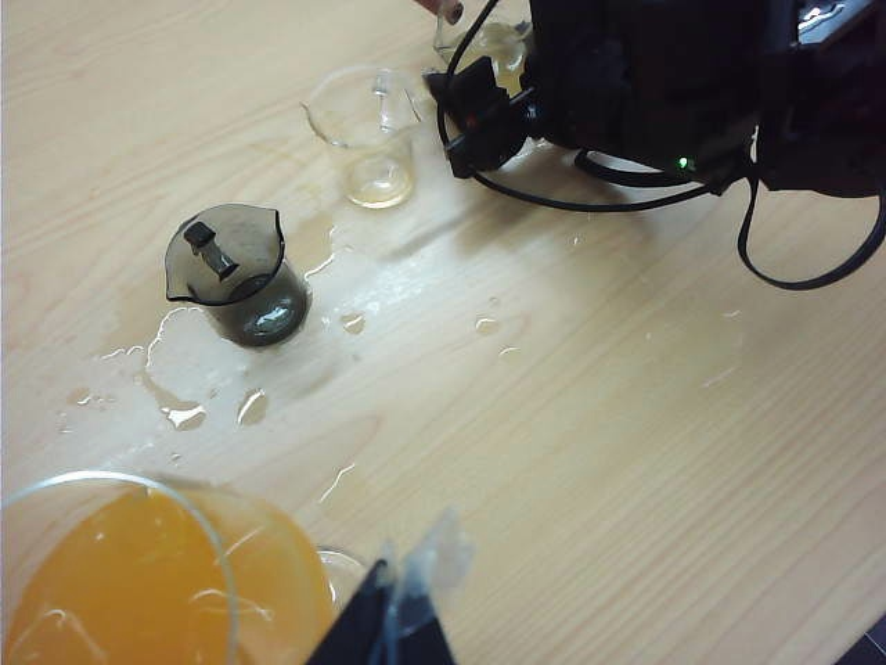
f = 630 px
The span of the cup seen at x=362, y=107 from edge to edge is 67 mm.
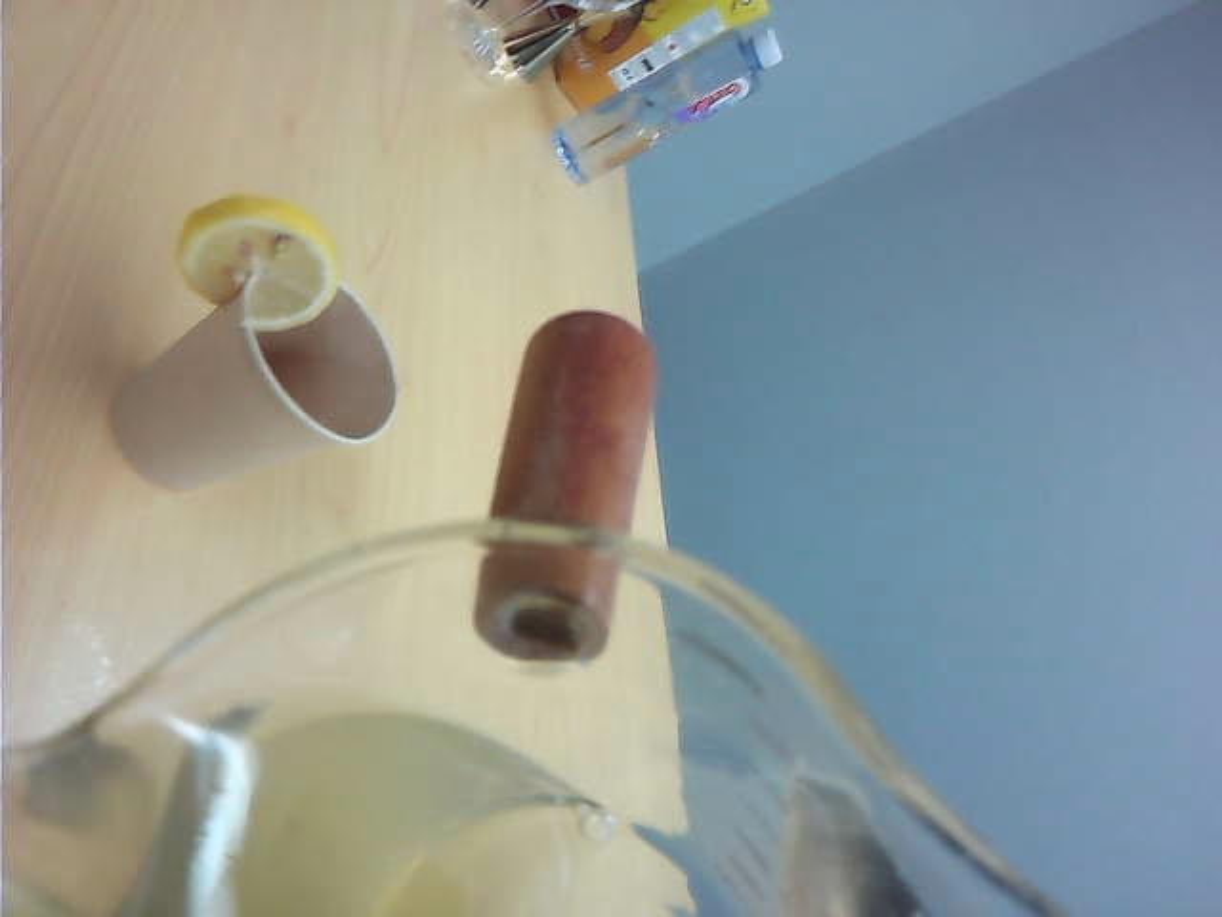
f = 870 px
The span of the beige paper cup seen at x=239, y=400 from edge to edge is 62 mm.
